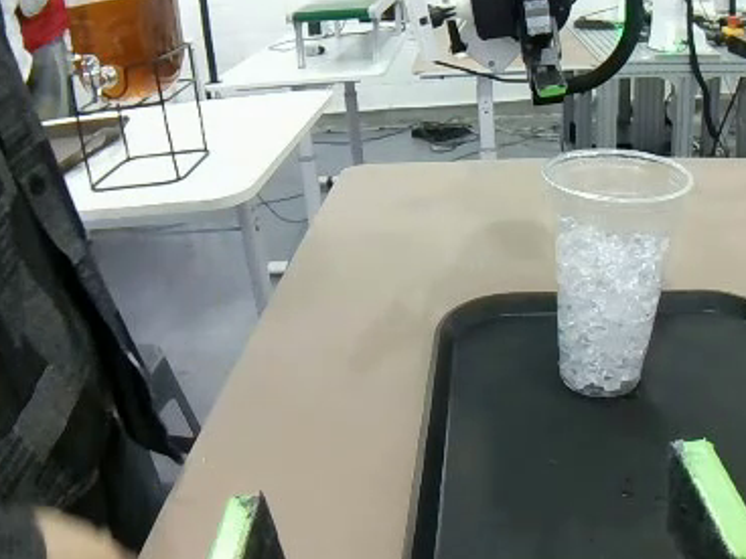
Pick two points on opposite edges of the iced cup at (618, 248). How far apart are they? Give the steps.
Actual span ≈ 15.7 cm
Opposite edges: (618, 150), (618, 393)
Span in the image = 393 - 150 = 243 px
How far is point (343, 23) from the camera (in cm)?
251.3
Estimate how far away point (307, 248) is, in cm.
71.1
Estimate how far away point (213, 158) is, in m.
1.009
